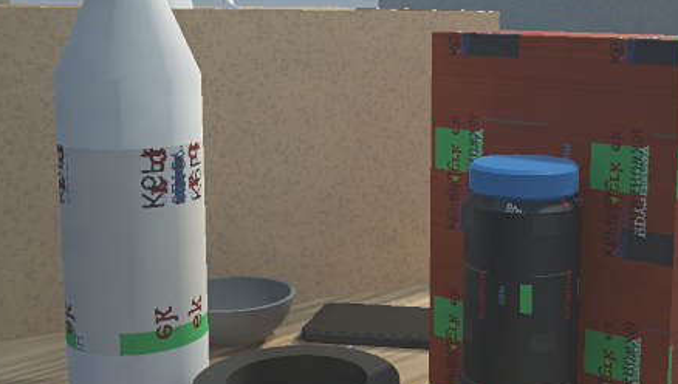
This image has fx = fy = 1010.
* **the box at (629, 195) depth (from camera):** 0.50 meters.
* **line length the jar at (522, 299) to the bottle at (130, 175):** 0.21 meters.
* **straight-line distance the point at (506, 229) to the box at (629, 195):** 0.07 meters.
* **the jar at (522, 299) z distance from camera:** 0.48 meters.
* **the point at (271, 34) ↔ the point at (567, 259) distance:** 0.33 meters.
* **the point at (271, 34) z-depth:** 0.73 meters.
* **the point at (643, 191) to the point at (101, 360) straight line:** 0.30 meters.
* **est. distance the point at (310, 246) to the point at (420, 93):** 0.15 meters.
